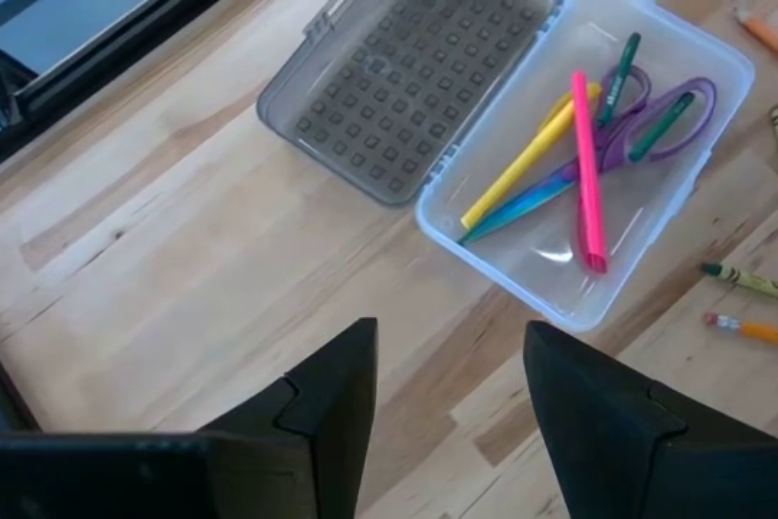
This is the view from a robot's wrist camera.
Is the yellow stick seen at (559, 123) less than 0.6 m away from the gripper tips or not? Reply YES or NO. YES
How far off are the gripper fingertips from the pink pen seen at (591, 229)? (Unit: metres) Digits only. 0.224
